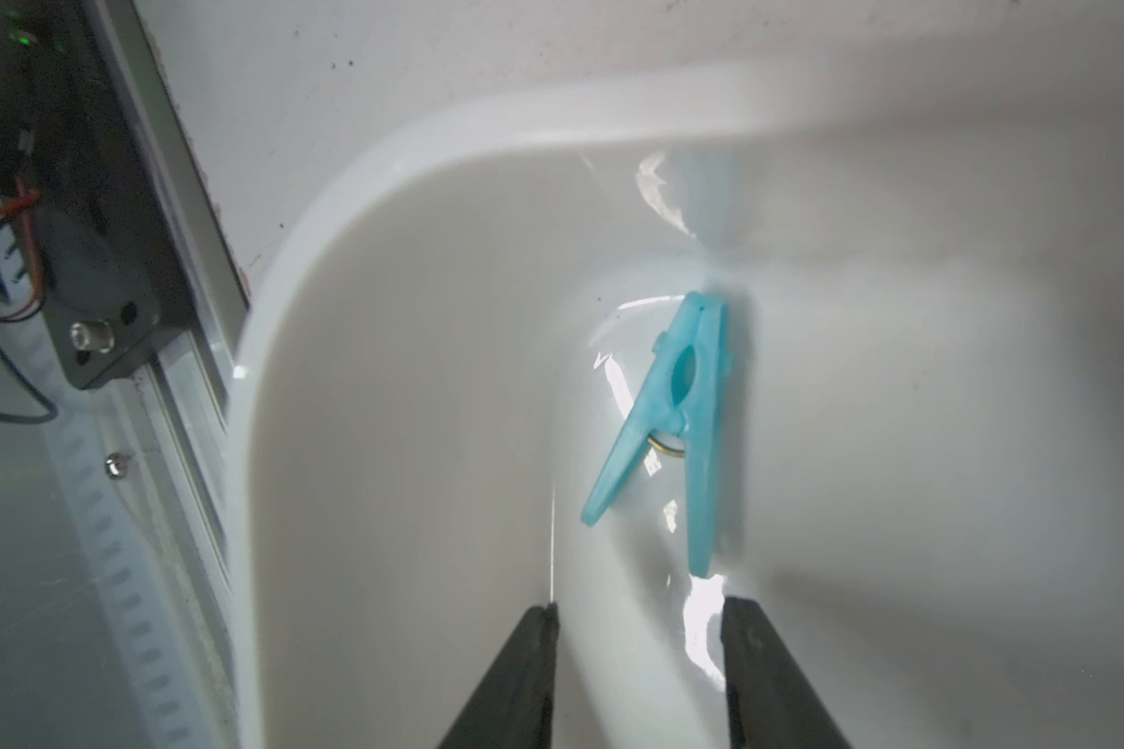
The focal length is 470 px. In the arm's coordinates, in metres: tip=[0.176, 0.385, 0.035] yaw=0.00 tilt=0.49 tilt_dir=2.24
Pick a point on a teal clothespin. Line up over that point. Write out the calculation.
Teal clothespin: pixel (674, 423)
Going straight down, the gripper lands at: (644, 569)
Gap right in the image ≈ 0.008 m
Gap up in the image ≈ 0.035 m
Image right, in the arm's axes = (cos(yaw), sin(yaw)) = (cos(0.00), sin(0.00)) = (1.000, 0.000)
Image up, in the arm's axes = (-sin(yaw), cos(yaw)) = (0.000, 1.000)
Move = gap right × image right + gap up × image up = 0.008 × (1.000, 0.000) + 0.035 × (0.000, 1.000) = (0.008, 0.035) m
New position = tip + move = (0.176, 0.385) + (0.008, 0.035) = (0.184, 0.420) m
Length of the move = √(0.008² + 0.035²) = 0.036 m
Lined up already (within 0.02 m)? 0.036 ≥ 0.02, so no
